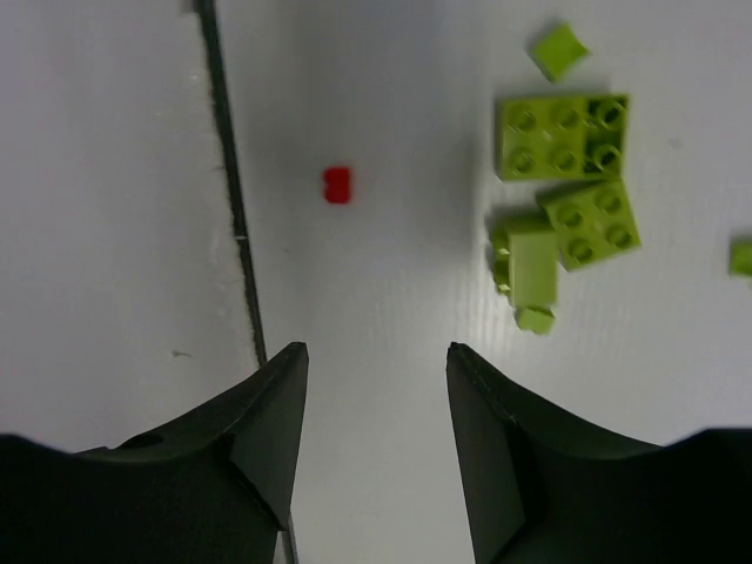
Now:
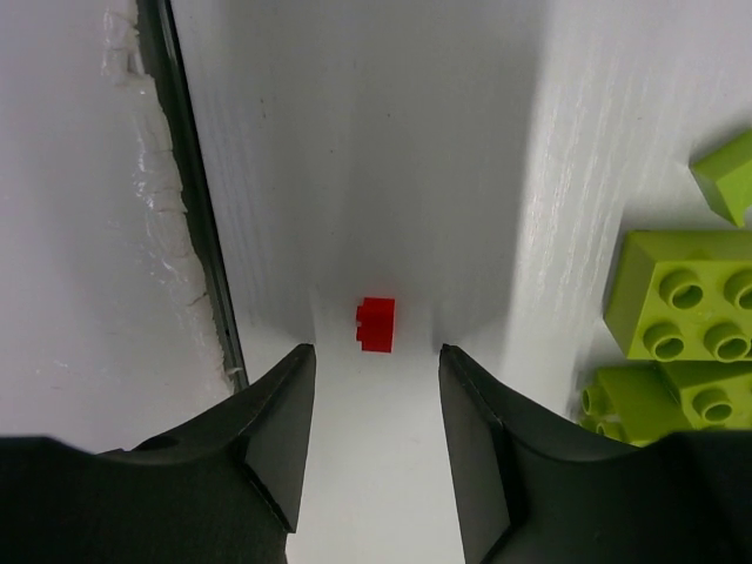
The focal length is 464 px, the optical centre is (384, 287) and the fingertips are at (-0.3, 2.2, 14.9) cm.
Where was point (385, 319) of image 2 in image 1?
[343, 179]
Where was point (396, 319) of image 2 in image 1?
[351, 180]
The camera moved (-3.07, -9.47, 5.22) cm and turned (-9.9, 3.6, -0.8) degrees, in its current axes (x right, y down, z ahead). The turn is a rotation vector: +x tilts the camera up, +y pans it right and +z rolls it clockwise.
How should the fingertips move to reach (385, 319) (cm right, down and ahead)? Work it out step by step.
Match in image 1: (343, 179)
Lens distortion: small
With the camera's turn undone = (343, 179) rotated by (9.9, -3.6, 0.8) degrees = (312, 88)
Parallax in y = 88 - 319 = -231 px
Pixels from centre = 88 - 287 = -199 px
Depth = (focal length × move down - pixels from centre × move ahead) / parallax = (464 × (-9.47) - (-199) × 5.22) / (-231) = (-4394.08 - (-1038.78)) / (-231) = -3355.3 / (-231) = 14.5 cm
Right of the camera = (x - centre x) × depth / focal length = (385 - 384) × 14.5 / 464 = 0.0 cm
Down from the camera = (y - centre y) × depth / focal length = (319 - 287) × 14.5 / 464 = 1.0 cm
Offset = (right, down, depth) - fingertips = (0.0, 1.0, 14.5) - (-0.3, 2.2, 14.9) = (0.3, -1.2, -0.4) cm
Between the fingers? maybe
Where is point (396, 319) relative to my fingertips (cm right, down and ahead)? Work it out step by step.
Match in image 1: (351, 180)
Lens distortion: small
With the camera's turn undone = (351, 180) rotated by (9.9, -3.6, 0.8) degrees = (321, 89)
Parallax in y = 89 - 319 = -230 px
Pixels from centre = 89 - 287 = -198 px
Depth = (focal length × move down - pixels from centre × move ahead) / parallax = (464 × (-9.47) - (-198) × 5.22) / (-230) = (-4394.08 - (-1033.56)) / (-230) = -3360.52 / (-230) = 14.6 cm
Right of the camera = (x - centre x) × depth / focal length = (396 - 384) × 14.6 / 464 = 0.4 cm
Down from the camera = (y - centre y) × depth / focal length = (319 - 287) × 14.6 / 464 = 1.0 cm
Offset = (right, down, depth) - fingertips = (0.4, 1.0, 14.6) - (-0.3, 2.2, 14.9) = (0.7, -1.2, -0.3) cm
Between the fingers? maybe
